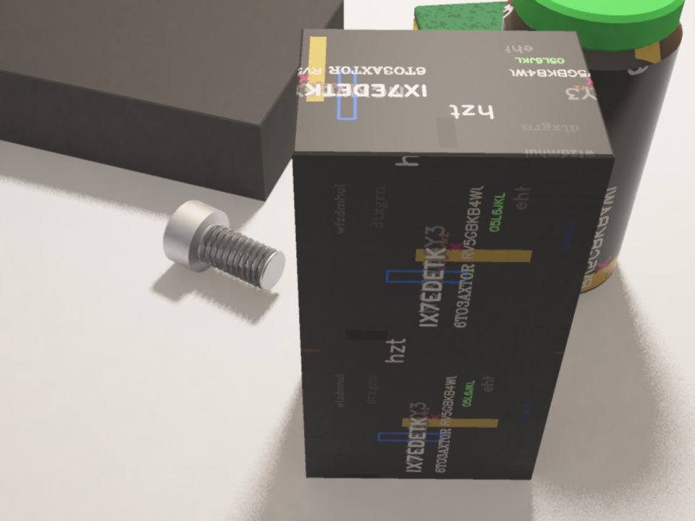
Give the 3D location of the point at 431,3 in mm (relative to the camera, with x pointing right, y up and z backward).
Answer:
(56, 169, -630)

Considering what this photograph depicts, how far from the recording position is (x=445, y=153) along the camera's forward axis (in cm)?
26.0

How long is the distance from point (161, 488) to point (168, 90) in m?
0.202

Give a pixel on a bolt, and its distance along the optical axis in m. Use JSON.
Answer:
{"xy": [219, 246], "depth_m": 0.434}

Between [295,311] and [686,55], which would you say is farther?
[686,55]

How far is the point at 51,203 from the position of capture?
0.487 meters

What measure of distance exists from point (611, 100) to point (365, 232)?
0.436 ft

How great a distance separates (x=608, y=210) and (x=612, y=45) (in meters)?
0.082

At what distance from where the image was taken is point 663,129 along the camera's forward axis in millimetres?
535

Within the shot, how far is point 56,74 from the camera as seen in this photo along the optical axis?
1.587ft

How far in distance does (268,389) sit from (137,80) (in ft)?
0.587

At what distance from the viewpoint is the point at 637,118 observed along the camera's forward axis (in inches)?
14.55

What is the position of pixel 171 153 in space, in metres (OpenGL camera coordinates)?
(-0.089, 0.054, -0.487)

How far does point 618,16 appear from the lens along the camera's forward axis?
1.110 feet

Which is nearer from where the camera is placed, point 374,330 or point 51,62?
point 374,330

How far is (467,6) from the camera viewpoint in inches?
22.53

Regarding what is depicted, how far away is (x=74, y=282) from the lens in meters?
0.448

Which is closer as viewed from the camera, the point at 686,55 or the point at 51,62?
the point at 51,62
